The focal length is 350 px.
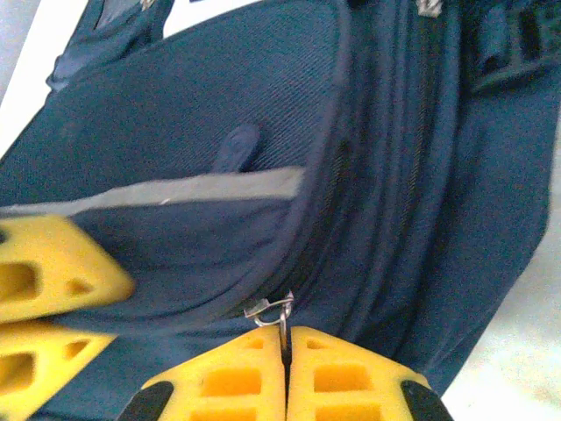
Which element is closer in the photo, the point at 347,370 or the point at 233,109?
the point at 347,370

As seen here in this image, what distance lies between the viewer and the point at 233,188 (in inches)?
4.26

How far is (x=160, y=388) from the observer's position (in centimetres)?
6.1

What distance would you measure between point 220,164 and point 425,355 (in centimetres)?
10.1

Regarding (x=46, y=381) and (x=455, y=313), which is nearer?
(x=46, y=381)

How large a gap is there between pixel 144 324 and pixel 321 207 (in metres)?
0.06

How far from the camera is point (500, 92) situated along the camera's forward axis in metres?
0.14

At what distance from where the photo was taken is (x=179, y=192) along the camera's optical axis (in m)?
0.12

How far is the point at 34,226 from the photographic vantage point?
0.09 m

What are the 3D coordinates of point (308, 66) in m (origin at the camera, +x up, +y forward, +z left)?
(0.052, 0.122, -0.010)

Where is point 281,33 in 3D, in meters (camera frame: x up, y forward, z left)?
(0.070, 0.133, 0.000)

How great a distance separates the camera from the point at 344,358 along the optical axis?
0.237 feet

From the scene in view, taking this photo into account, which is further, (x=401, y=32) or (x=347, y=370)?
(x=401, y=32)

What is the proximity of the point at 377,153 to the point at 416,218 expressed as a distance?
0.03 m

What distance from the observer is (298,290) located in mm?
100

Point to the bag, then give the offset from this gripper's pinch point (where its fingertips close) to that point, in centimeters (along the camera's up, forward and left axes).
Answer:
(220, 132), offset (6.6, 3.4, 2.3)

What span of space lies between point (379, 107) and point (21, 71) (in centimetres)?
60.7

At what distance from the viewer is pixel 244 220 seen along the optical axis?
0.336 feet
